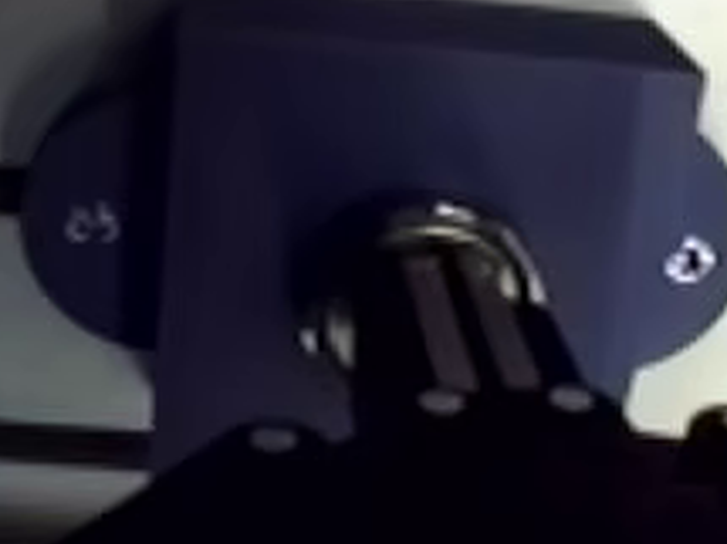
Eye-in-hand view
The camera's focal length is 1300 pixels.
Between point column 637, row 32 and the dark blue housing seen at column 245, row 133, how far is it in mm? Straight line: 62 millimetres.
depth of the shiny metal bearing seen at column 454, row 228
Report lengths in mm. About 180 millimetres.
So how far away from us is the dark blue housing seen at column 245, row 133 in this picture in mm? Its depth is about 175 millimetres.
